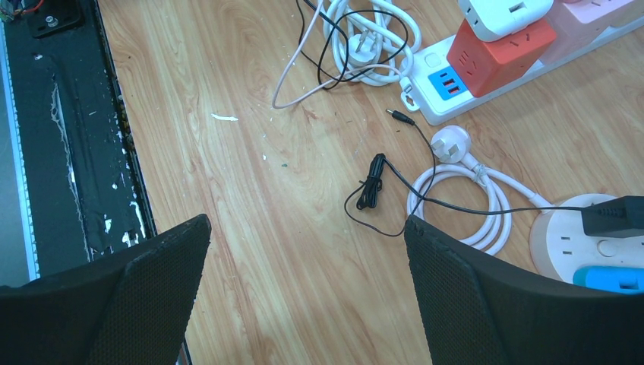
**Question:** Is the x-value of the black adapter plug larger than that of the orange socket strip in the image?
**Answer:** Yes

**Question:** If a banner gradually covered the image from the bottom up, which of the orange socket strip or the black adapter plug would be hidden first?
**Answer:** The black adapter plug

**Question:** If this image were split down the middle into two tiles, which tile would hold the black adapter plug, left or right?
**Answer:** Right

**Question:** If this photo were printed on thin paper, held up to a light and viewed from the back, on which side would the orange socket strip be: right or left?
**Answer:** Left

